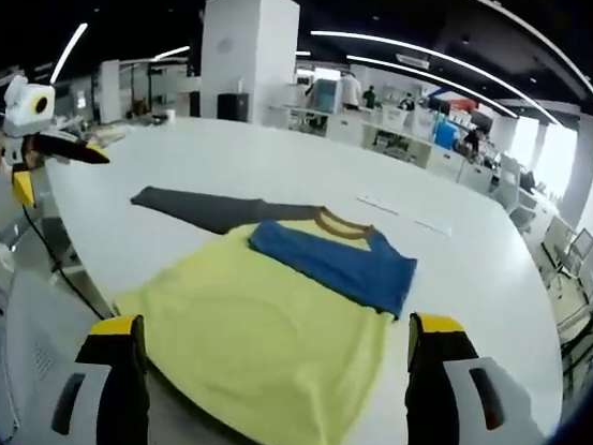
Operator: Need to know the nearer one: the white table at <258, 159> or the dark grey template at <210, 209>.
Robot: the dark grey template
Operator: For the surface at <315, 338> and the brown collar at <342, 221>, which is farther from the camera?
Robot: the brown collar at <342, 221>
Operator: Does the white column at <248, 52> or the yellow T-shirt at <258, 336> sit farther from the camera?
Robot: the white column
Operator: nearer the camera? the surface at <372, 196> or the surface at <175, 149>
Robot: the surface at <372, 196>
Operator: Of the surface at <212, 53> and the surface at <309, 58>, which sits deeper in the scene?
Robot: the surface at <309, 58>
